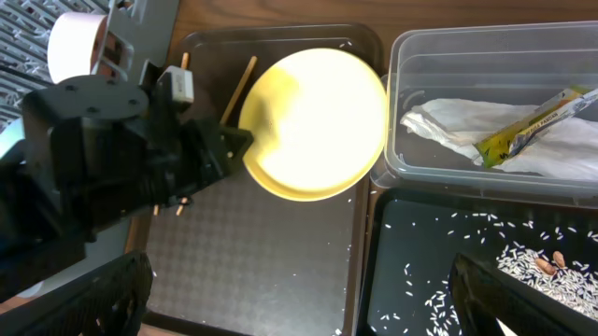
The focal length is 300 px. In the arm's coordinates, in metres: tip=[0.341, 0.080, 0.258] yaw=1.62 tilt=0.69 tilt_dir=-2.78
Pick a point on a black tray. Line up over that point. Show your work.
Black tray: pixel (418, 245)
Spot straight below the gripper: (355, 247)
Gap right in the picture: about 0.068 m
Gap up in the picture: about 0.002 m
Picture right, in the arm's axes = (cos(yaw), sin(yaw)) = (cos(1.62), sin(1.62)) = (-0.049, 0.999)
Picture up, in the arm's axes = (-sin(yaw), cos(yaw)) = (-0.999, -0.049)
Move = gap right * picture right + gap up * picture up = 0.068 * (-0.049, 0.999) + 0.002 * (-0.999, -0.049) = (-0.005, 0.068) m
Target = tip + move = (0.341, 0.080) + (-0.005, 0.068) = (0.336, 0.148) m
Distance to move = sqrt((-0.005)^2 + 0.068^2) = 0.068 m
Lined up before moving (within 0.02 m)? 0.068 >= 0.02, so no
